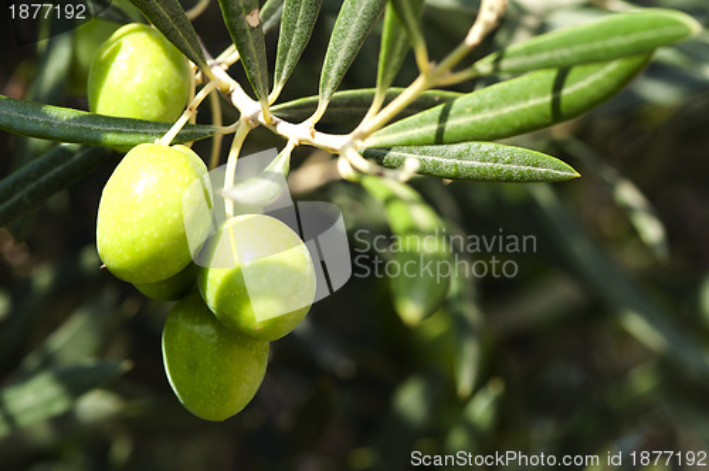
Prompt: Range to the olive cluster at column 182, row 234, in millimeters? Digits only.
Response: 188

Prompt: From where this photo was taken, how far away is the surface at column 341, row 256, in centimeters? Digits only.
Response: 24.9

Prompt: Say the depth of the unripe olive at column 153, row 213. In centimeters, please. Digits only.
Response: 18.6

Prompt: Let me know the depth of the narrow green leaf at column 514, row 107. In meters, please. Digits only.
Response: 0.188

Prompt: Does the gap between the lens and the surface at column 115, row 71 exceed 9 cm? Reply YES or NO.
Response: YES

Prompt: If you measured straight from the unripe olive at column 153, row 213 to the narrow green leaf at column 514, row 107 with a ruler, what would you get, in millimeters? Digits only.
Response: 64

